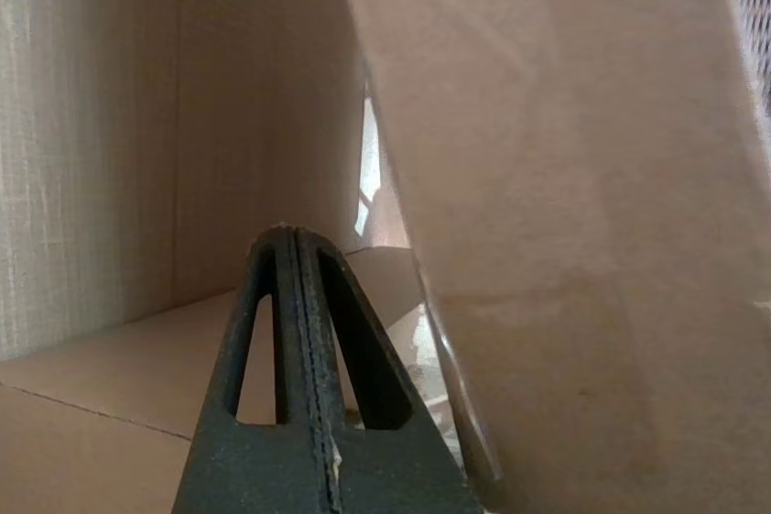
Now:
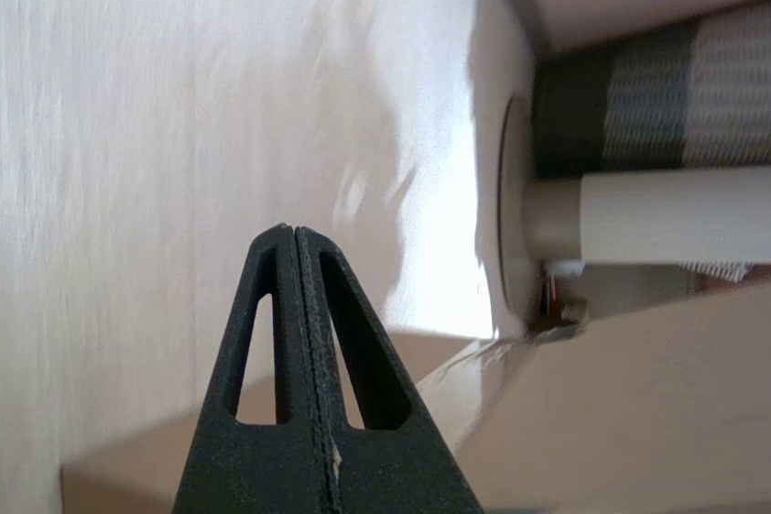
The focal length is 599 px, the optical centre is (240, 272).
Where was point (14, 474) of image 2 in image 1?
out of view
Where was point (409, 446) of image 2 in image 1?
on the gripper
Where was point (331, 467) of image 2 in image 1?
on the gripper
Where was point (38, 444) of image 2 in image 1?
out of view
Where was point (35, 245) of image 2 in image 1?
out of view
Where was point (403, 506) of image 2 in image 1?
on the gripper
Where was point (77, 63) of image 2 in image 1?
out of view
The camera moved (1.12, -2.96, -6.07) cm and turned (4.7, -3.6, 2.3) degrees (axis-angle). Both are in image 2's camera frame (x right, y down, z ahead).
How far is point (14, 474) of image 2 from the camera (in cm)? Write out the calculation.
In image 1: out of view, so can't triangulate
Depth by eye ≈ 20.2 cm
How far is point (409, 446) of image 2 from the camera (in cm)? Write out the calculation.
In image 1: it moves with the camera, so can't triangulate
Depth by eye ≈ 7.8 cm
